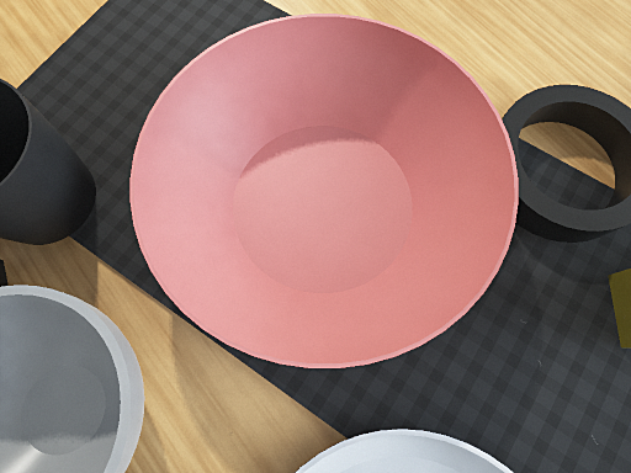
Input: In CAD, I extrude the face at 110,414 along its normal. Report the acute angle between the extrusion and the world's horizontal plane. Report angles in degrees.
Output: Roughly 57 degrees.
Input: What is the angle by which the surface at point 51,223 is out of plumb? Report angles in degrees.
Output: Roughly 6 degrees.
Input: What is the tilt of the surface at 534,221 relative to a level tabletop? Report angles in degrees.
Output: Roughly 90 degrees.
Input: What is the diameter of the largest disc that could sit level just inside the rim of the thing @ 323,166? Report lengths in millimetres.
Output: Roughly 202 mm.
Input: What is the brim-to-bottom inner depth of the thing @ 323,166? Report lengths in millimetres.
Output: Roughly 54 mm.
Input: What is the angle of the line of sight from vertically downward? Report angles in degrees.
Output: Roughly 17 degrees.
